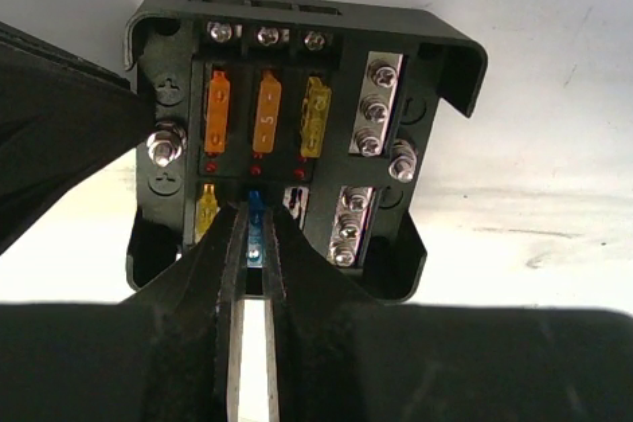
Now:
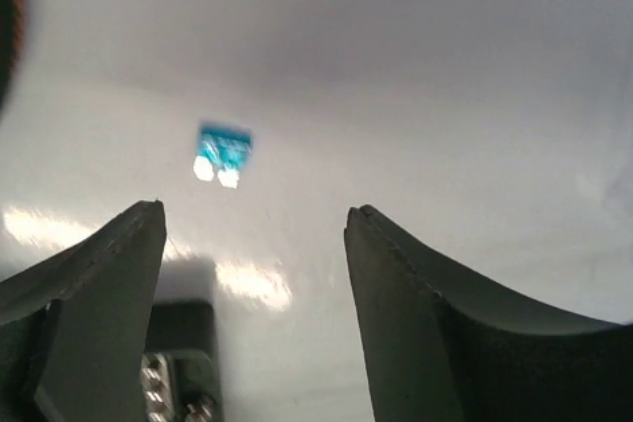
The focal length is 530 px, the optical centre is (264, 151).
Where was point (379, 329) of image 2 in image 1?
on the gripper
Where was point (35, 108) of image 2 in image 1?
out of view
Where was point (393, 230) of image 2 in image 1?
on the gripper
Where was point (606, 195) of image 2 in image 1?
out of view
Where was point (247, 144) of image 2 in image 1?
out of view
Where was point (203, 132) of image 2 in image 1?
out of view
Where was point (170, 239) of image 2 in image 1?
out of view
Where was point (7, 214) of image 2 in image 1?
out of view
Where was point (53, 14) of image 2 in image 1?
out of view
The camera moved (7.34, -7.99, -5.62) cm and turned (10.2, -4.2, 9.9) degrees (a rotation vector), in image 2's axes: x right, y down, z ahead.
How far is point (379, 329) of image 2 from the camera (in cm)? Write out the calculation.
Match in image 1: it moves with the camera, so can't triangulate
Depth ≈ 11.1 cm
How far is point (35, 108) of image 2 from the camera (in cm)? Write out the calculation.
Match in image 1: out of view, so can't triangulate
Depth ≈ 18.7 cm
